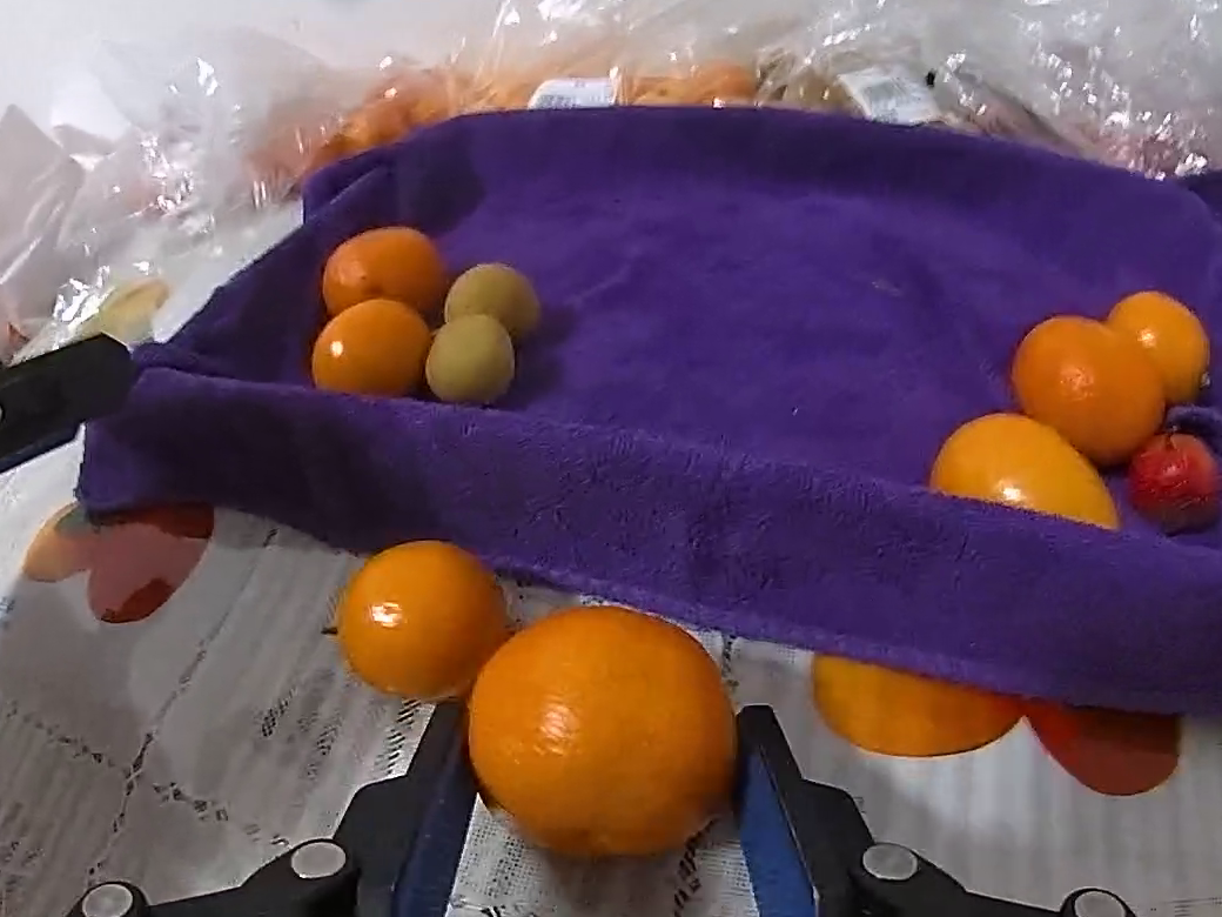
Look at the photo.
### Switching this landscape shot to portrait by rotating it 90 degrees to the left, is the oval orange fruit at (1089,383) above or below the small round orange fruit at (599,723)?
above

### Assuming the lens faces south, is the small round orange fruit at (599,723) east or west of the oval orange fruit at (1089,383)?
east

